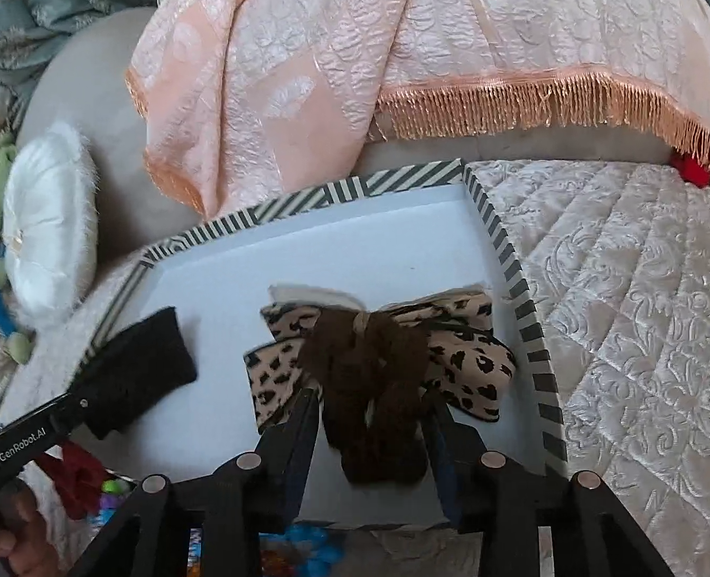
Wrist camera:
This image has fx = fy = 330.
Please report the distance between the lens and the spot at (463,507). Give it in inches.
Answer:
The image puts the spot at (463,507) at a depth of 2.4 inches.
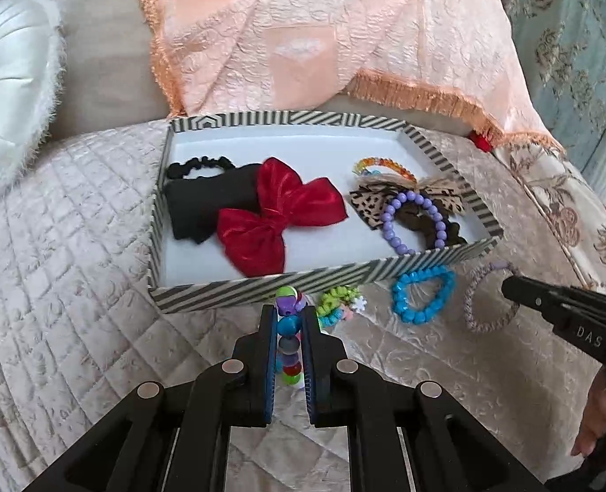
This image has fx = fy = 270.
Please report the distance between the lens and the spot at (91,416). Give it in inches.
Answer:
The image puts the spot at (91,416) at a depth of 4.2 inches.
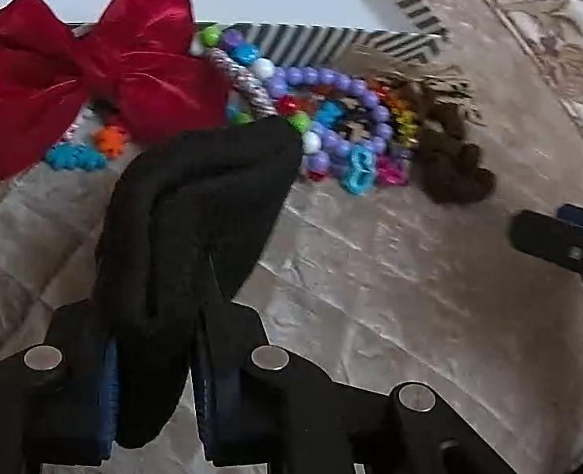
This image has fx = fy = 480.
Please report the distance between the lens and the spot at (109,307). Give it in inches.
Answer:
The image puts the spot at (109,307) at a depth of 3.4 inches.
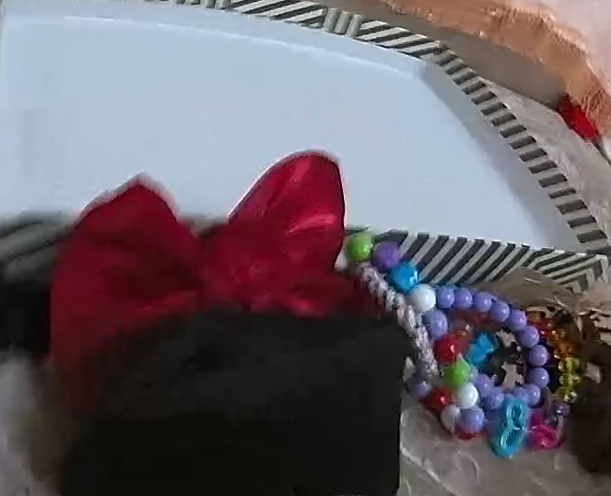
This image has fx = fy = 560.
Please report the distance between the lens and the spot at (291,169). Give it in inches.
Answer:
The image puts the spot at (291,169) at a depth of 6.5 inches.
